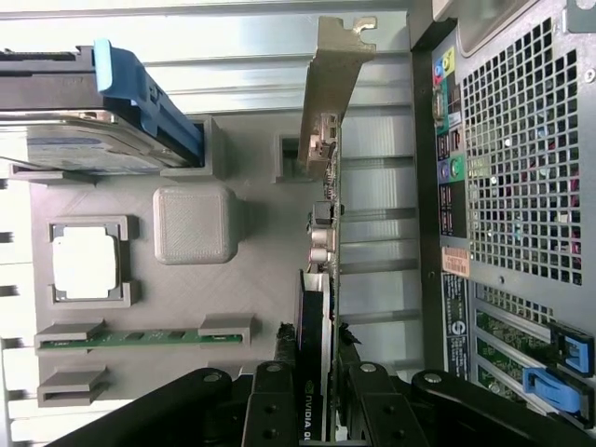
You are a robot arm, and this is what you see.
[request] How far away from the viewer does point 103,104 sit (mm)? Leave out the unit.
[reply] 118
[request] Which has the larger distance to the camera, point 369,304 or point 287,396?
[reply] point 369,304
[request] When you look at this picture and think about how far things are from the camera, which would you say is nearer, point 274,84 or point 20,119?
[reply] point 20,119
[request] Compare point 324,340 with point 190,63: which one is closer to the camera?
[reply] point 324,340
